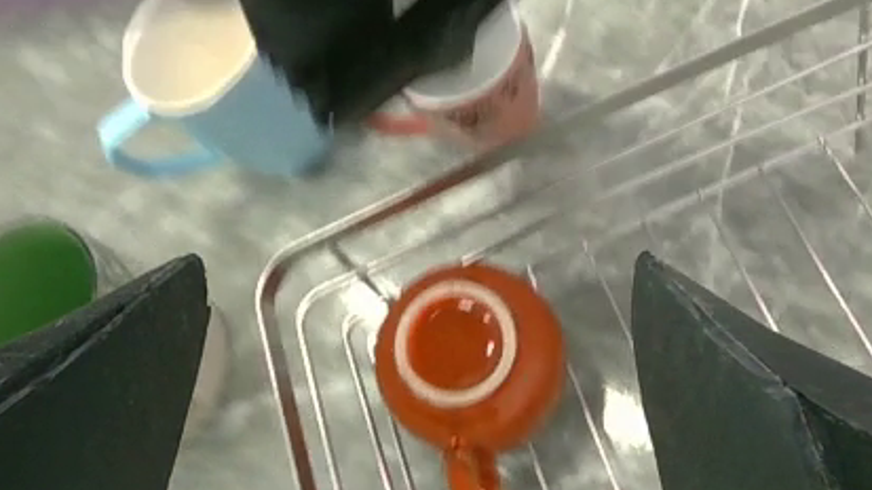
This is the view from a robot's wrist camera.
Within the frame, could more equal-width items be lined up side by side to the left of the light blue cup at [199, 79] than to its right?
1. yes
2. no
2. no
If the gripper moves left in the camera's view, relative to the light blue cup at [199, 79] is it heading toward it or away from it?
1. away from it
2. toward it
2. toward it
